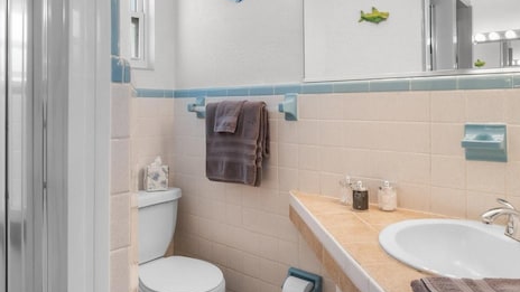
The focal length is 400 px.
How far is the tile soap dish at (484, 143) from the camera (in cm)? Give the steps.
Opposite edges: (461, 143), (507, 143)
True size ≈ 14.9 cm
Apparent size = 507 - 461 = 46 px
Distance from the camera = focal length × true size / apparent size = 400 × 14.9 / 46 = 129.6 cm
